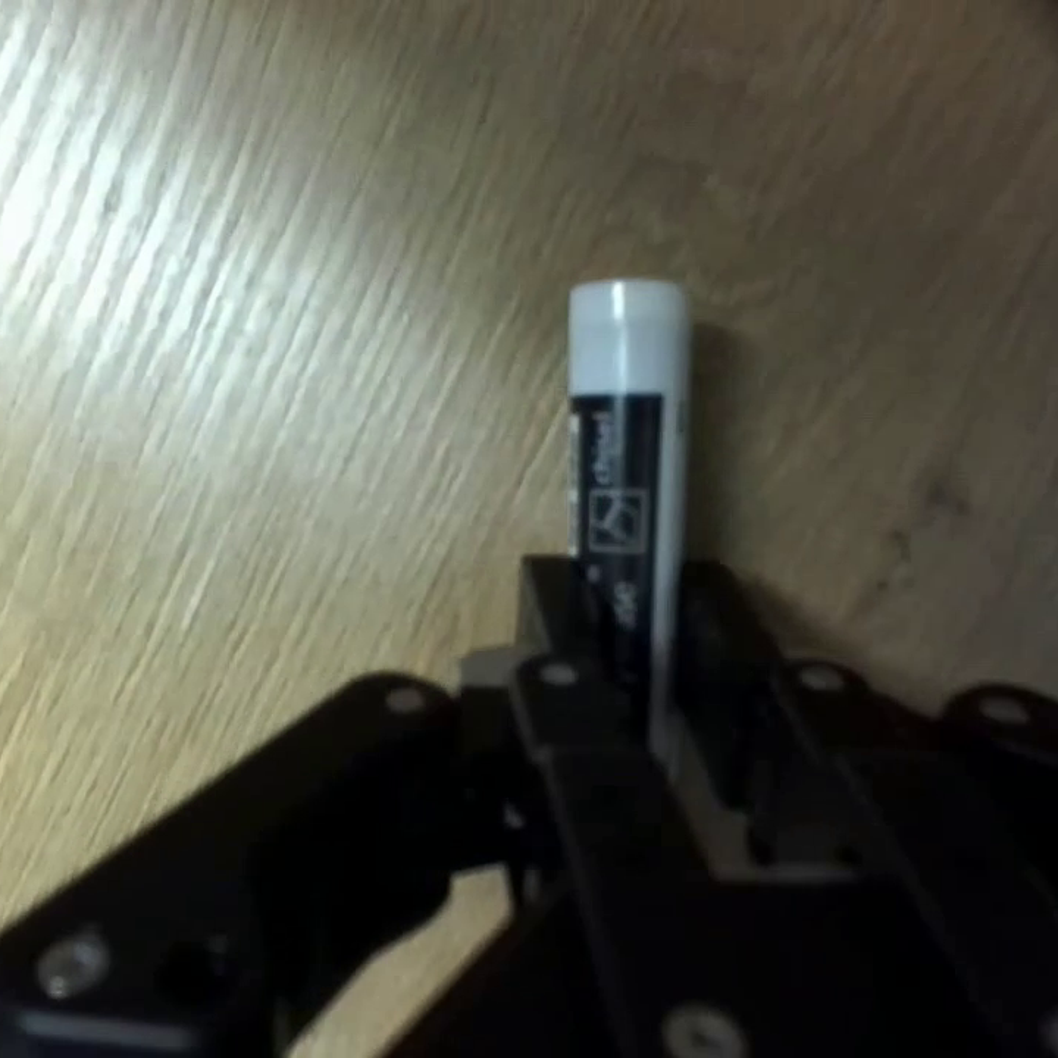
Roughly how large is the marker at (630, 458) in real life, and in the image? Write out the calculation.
Physical size ≈ 6.0 cm
Edges: (630, 279), (630, 686)
Size in pixels = 686 − 279 = 407 px
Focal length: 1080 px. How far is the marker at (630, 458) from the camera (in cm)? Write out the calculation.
Depth = focal length × physical size ÷ size in pixels = 1080 × 6.0 ÷ 407 = 15.9 cm
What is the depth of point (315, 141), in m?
0.194
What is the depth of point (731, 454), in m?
0.190
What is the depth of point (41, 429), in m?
0.205
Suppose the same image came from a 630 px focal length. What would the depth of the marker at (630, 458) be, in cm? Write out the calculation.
Depth = focal length × physical size ÷ size in pixels = 630 × 6.0 ÷ 407 = 9.3 cm
